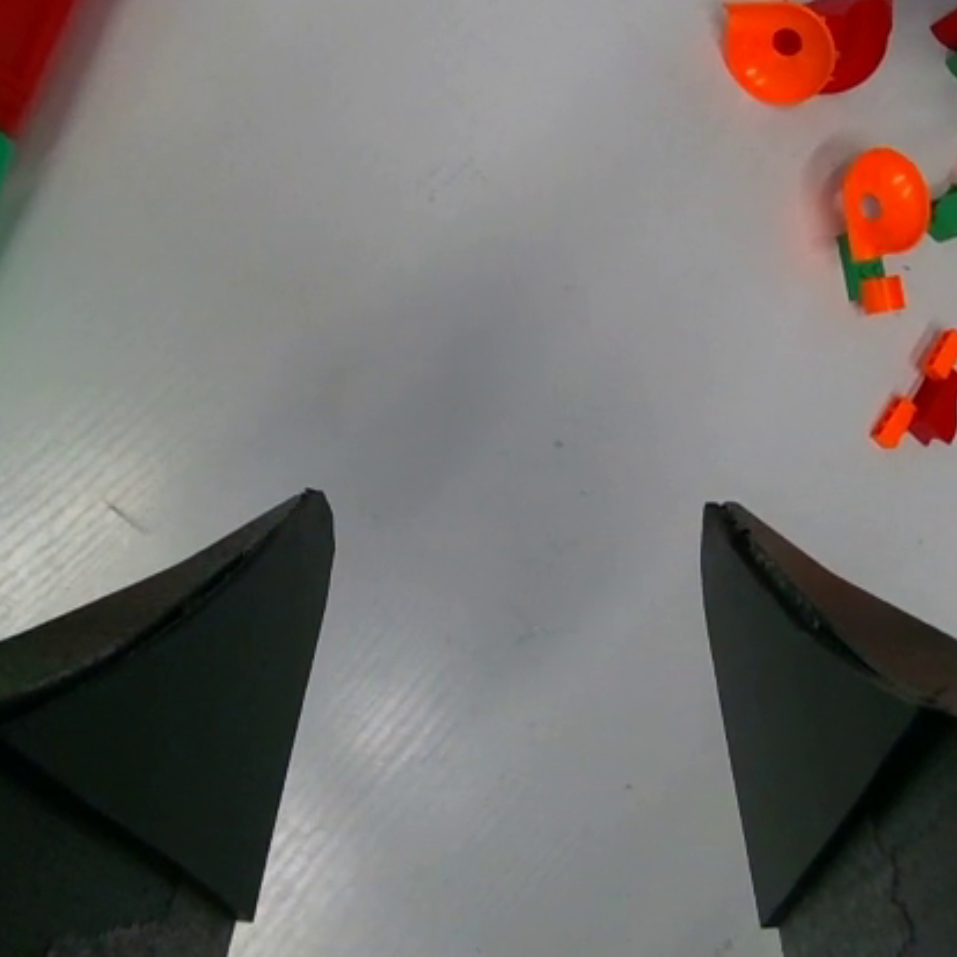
Q: If the orange disc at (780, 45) is the target, is a rightward correction in the camera view the wrong move?
A: no
Q: If this photo were printed on thin paper and viewed from the front, which side would the orange disc be on, left or right?
A: right
